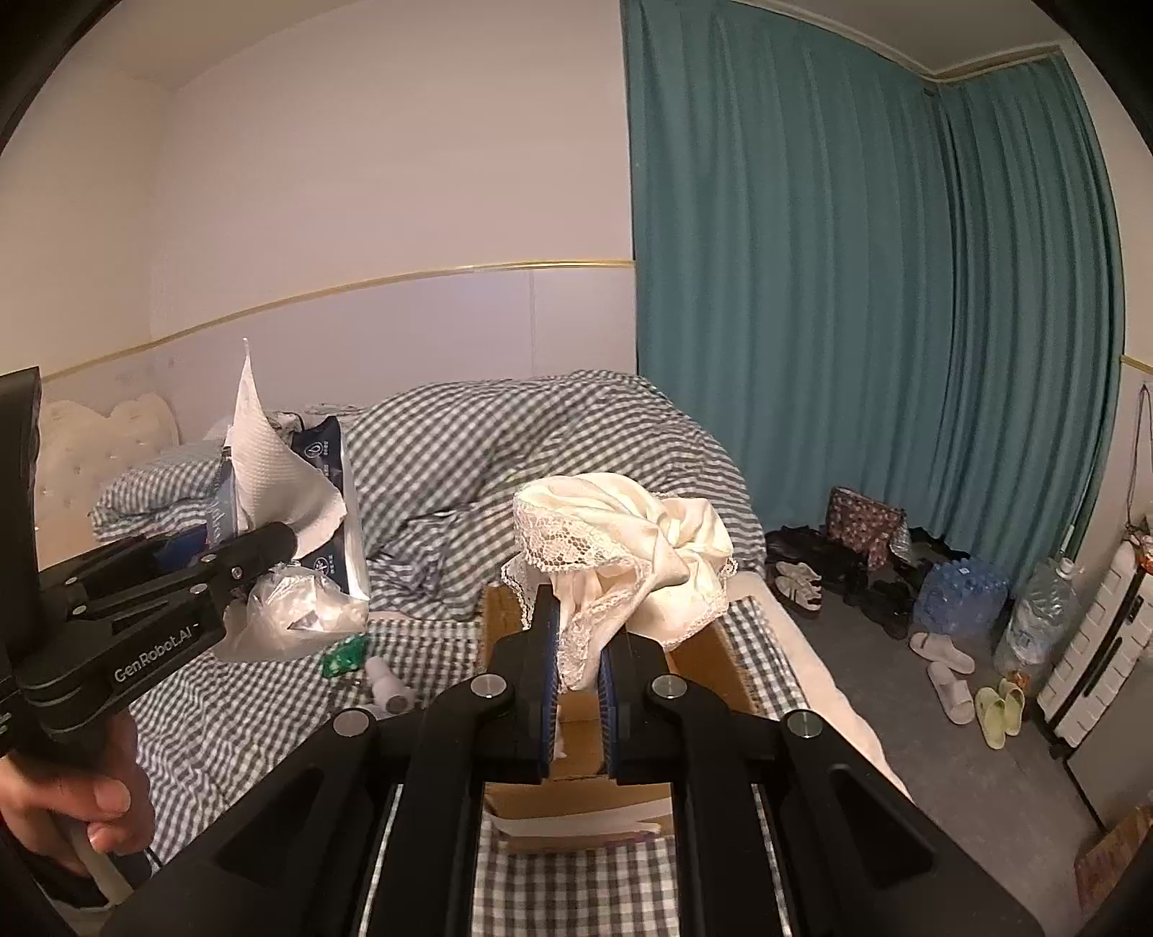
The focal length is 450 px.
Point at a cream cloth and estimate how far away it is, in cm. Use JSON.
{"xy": [622, 554], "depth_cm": 11.7}
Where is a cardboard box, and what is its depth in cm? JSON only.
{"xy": [578, 808], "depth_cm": 25.9}
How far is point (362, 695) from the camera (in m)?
0.495
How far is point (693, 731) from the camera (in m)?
0.068
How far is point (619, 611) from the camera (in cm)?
10.8
